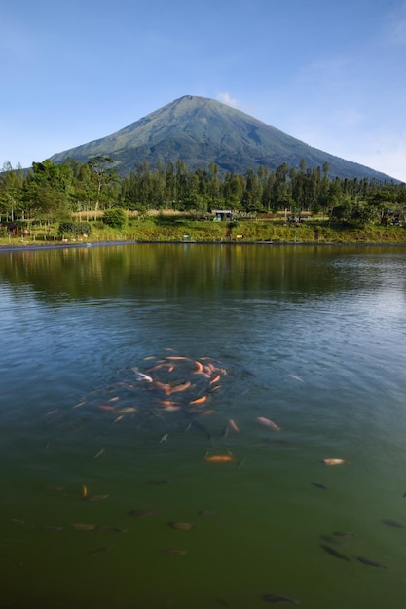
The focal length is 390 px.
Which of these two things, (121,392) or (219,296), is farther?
(219,296)

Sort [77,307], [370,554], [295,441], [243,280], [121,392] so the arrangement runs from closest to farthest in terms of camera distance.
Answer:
[370,554]
[295,441]
[121,392]
[77,307]
[243,280]

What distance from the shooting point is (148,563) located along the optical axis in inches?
171

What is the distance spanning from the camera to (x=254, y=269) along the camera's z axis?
110 feet

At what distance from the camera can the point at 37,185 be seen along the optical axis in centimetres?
7406

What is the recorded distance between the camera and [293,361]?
1085 centimetres

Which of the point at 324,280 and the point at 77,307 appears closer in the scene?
the point at 77,307

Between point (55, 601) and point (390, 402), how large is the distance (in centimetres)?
714

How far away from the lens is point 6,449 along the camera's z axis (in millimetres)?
6547

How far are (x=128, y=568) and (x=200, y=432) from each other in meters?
2.94

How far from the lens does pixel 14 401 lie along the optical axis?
8.34 metres

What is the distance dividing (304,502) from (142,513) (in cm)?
220

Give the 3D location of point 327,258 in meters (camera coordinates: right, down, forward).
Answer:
(14.74, -5.47, 46.31)

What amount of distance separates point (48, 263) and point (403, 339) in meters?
32.9

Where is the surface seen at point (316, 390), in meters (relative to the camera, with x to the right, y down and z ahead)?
(2.61, 1.97, 8.96)

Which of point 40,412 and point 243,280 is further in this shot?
point 243,280

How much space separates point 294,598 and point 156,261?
37351 mm

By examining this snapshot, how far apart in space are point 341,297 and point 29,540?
19041 mm

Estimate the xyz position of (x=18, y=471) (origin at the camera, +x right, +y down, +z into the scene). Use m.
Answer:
(-2.83, 2.55, 5.98)

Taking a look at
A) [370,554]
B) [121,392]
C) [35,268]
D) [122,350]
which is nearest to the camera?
[370,554]

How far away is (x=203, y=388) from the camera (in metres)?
8.95

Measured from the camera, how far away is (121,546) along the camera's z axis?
457cm

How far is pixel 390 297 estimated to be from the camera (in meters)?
21.0
